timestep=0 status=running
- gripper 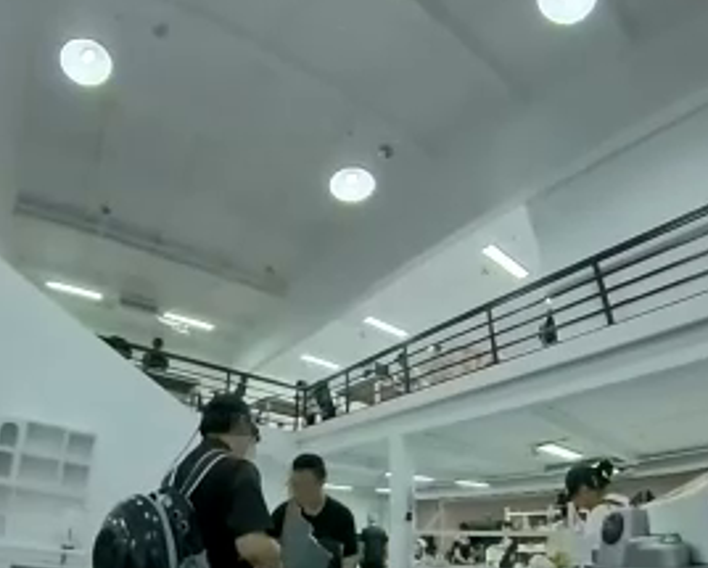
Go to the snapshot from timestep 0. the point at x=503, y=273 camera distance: 8.3 m
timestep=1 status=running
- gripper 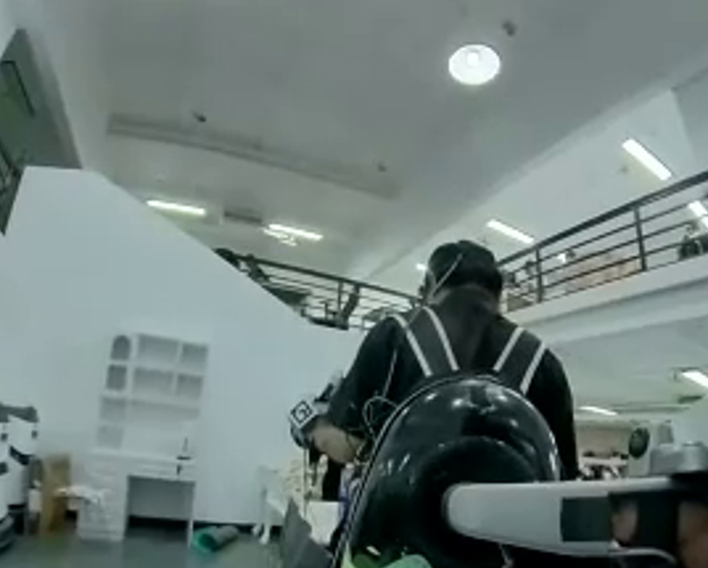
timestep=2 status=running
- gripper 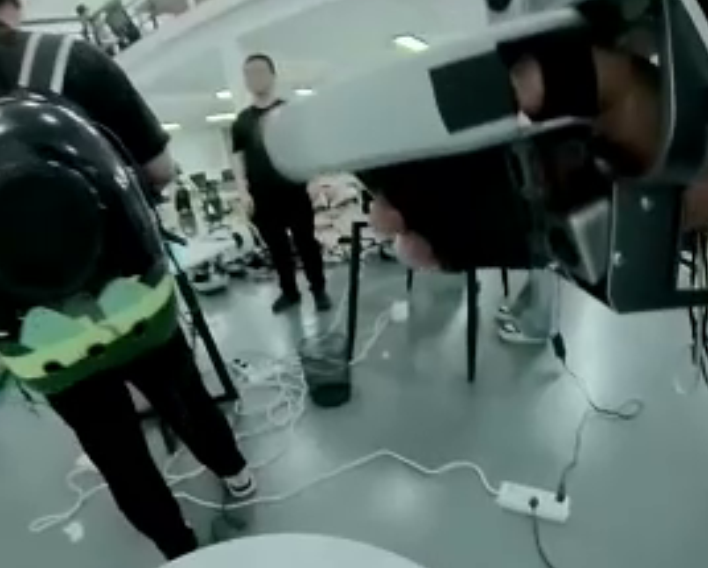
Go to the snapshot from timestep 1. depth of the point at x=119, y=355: 3.7 m
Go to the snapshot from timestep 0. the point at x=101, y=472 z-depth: 3.4 m
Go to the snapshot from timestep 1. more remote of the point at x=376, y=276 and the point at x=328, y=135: the point at x=376, y=276
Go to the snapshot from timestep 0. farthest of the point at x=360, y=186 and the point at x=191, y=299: the point at x=191, y=299
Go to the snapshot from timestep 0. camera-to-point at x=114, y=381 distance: 4.1 m
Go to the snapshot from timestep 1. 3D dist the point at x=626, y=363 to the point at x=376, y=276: 6.6 m
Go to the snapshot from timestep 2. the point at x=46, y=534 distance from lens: 1.2 m
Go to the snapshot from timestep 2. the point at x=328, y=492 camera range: 1.4 m
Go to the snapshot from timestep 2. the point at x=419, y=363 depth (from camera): 2.2 m
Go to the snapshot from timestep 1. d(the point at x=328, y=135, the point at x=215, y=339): 4.7 m
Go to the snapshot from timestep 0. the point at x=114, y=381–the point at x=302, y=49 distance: 4.7 m
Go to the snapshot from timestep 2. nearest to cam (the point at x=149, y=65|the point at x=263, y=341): the point at x=263, y=341
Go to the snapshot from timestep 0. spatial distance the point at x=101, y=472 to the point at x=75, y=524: 0.7 m
